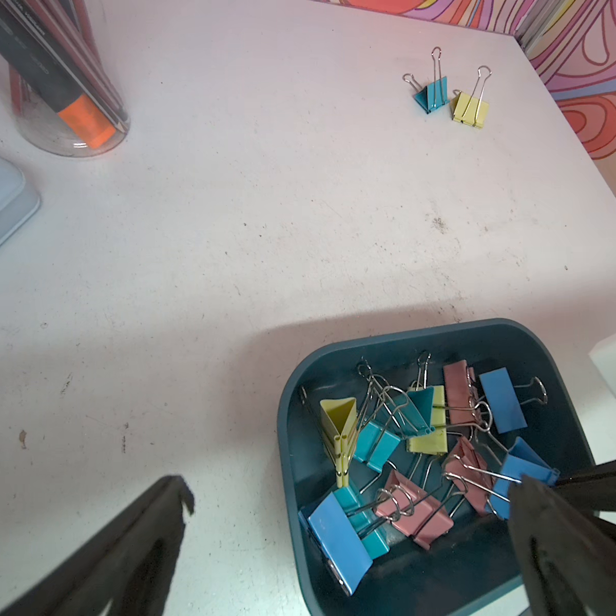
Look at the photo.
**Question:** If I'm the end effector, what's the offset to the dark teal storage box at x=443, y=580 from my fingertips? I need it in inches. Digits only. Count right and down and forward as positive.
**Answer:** (2.6, 6.8, 2.6)

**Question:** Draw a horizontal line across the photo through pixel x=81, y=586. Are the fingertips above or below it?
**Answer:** above

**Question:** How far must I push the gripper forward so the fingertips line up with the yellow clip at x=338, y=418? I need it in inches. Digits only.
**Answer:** 4.5

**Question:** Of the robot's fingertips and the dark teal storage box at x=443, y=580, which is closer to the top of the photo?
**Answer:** the robot's fingertips

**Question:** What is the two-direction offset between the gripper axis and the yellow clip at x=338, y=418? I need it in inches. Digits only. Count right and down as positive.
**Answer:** (-0.2, 3.3)

